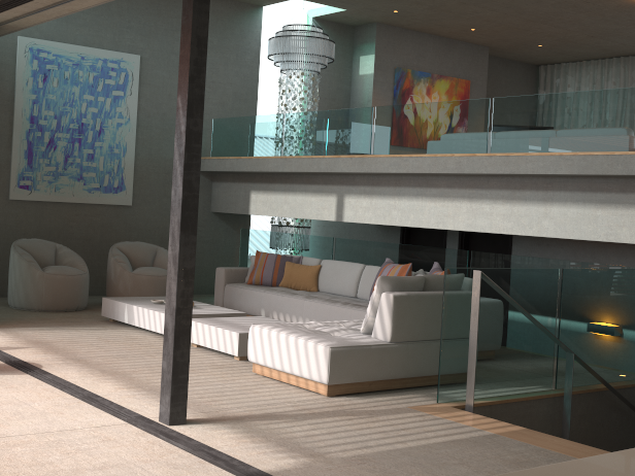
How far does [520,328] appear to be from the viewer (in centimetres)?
721

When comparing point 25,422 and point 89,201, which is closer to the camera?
point 25,422

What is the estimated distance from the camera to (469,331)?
22.4 ft

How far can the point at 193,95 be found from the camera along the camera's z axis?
17.7ft

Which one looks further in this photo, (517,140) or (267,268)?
(267,268)

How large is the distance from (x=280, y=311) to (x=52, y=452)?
5.13m

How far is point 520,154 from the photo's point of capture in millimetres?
8568

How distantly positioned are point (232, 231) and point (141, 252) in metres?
2.29

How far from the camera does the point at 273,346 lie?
700cm

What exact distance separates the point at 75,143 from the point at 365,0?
4.51 metres

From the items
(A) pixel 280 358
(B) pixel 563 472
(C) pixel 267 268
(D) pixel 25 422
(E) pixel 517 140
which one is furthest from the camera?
(C) pixel 267 268

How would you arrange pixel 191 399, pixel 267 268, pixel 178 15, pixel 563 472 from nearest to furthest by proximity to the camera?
1. pixel 563 472
2. pixel 191 399
3. pixel 267 268
4. pixel 178 15

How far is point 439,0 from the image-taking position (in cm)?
1261

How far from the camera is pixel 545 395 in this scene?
23.9ft

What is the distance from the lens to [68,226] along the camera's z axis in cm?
1173

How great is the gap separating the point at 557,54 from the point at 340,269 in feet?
26.6

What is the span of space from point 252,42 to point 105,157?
2.96m

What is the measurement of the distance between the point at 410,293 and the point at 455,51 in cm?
925

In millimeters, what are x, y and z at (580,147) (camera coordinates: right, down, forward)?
(2354, -812, 8323)

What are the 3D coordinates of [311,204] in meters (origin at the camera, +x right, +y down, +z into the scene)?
(-0.07, -0.42, 11.36)

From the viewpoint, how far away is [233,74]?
43.4ft

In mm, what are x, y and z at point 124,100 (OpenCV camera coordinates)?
(-2603, -1854, 12085)

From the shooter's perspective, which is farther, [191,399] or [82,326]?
[82,326]
